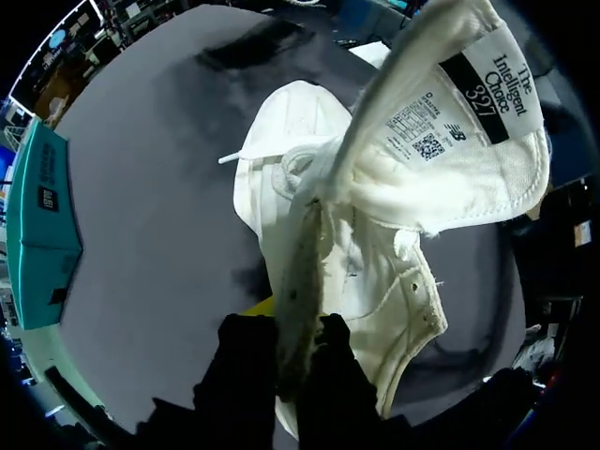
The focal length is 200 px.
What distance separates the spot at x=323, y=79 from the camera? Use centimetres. approximately 24.8 cm
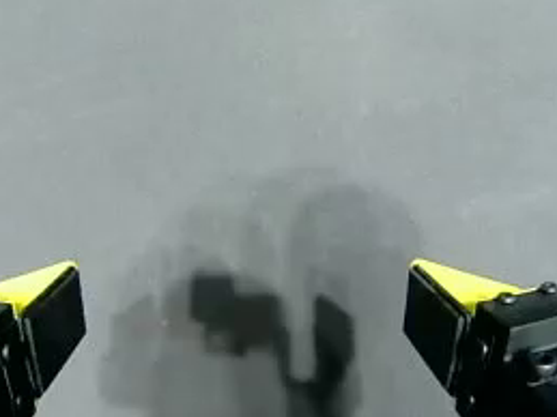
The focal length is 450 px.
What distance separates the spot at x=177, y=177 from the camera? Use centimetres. approximately 25.4 cm
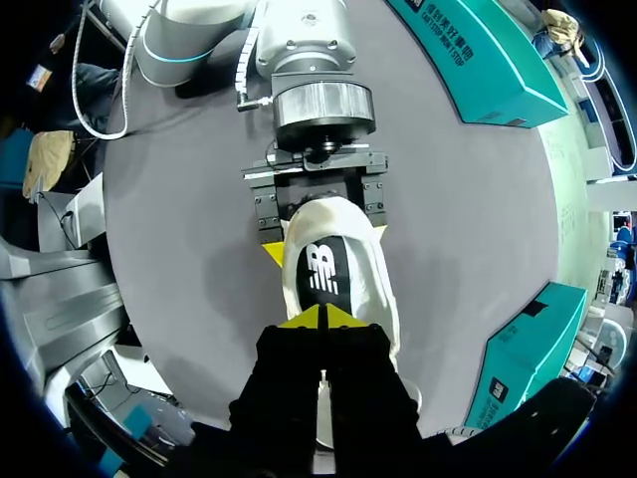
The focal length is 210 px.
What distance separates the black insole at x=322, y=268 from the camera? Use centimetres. approximately 20.2 cm
